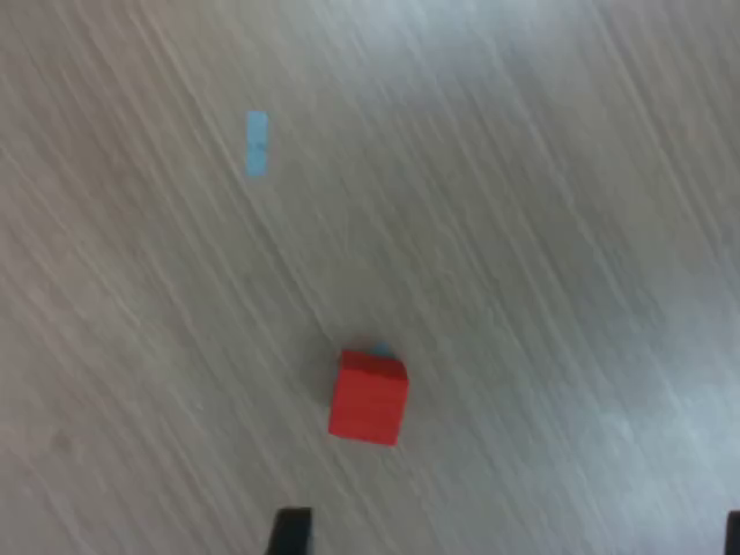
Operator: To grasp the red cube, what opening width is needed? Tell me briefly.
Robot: The estimated width of the red cube is 0.025 m.
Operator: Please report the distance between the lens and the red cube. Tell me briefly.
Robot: The z-distance from the camera to the red cube is 0.244 m.
